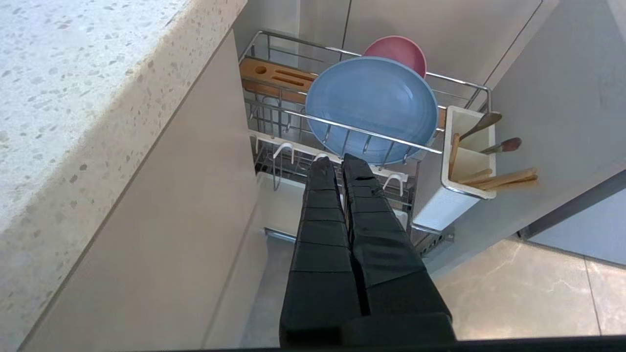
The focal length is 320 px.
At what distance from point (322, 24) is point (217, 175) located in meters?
0.473

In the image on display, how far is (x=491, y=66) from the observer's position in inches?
25.27

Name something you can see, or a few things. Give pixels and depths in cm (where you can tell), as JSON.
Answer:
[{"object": "wooden chopsticks", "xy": [503, 179]}, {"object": "white utensil cups", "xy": [467, 162], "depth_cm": 47.5}, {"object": "silver spoon", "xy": [481, 125], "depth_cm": 49.5}, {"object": "plate", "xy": [371, 105], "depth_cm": 47.4}]

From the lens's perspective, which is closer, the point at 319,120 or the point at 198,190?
the point at 198,190

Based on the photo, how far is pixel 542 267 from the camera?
963 millimetres

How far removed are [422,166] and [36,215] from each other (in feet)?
1.748

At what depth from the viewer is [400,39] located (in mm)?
523

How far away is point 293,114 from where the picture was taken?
0.551m

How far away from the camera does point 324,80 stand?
46.2 cm

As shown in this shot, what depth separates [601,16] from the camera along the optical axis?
1.220 feet

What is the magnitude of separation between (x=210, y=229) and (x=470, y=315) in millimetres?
834

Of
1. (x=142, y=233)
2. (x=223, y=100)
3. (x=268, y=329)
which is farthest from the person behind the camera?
(x=268, y=329)

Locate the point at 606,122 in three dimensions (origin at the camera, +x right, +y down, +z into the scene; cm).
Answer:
(29.4, -5.7, 31.6)

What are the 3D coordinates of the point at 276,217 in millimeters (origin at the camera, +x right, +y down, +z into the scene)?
(-96, 98, 840)

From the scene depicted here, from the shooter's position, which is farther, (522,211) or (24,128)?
(522,211)

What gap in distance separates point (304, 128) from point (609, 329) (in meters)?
1.056

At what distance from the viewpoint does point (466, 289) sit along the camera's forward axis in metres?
0.924

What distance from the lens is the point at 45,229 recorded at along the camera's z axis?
0.128 m
